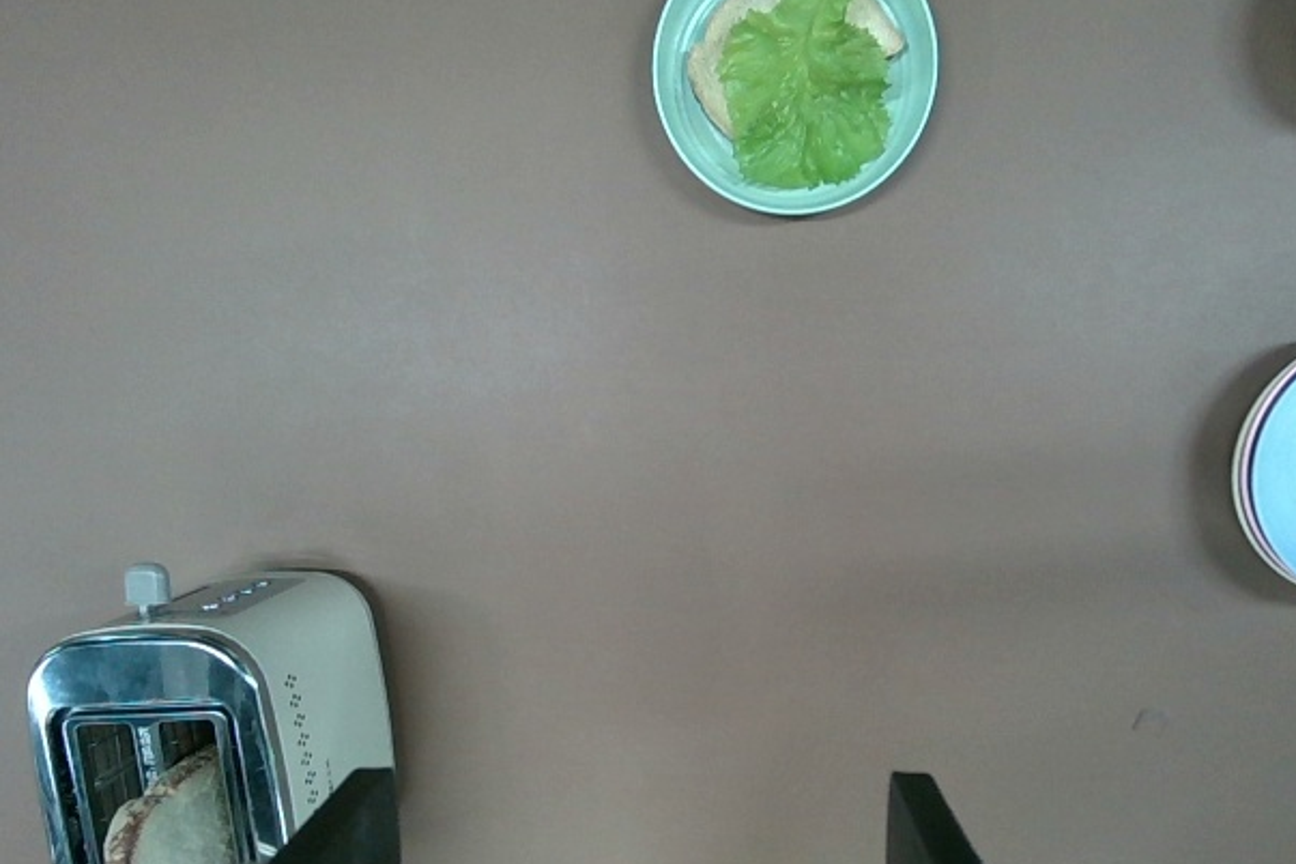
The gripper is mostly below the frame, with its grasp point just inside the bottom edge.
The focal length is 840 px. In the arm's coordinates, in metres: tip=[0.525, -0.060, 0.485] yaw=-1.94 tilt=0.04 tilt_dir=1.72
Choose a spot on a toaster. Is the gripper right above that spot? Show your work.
Toaster: pixel (254, 665)
Going straight down, the gripper lands at: (703, 520)
Error right in the picture ≈ -0.271 m
Error up in the picture ≈ -0.066 m
Picture right, in the arm's axes = (cos(yaw), sin(yaw)) = (cos(-1.94), sin(-1.94)) = (-0.361, -0.933)
Picture up, in the arm's axes = (-sin(yaw), cos(yaw)) = (0.933, -0.361)
Move = error right × picture right + error up × picture up = -0.271 × (-0.361, -0.933) + (-0.066) × (0.933, -0.361) = (0.036, 0.277) m
Target = tip + move = (0.525, -0.060) + (0.036, 0.277) = (0.561, 0.217) m
Length of the move = √(0.036² + 0.277²) = 0.279 m
Lined up (within 0.02 m)? 0.279 ≥ 0.02, so no
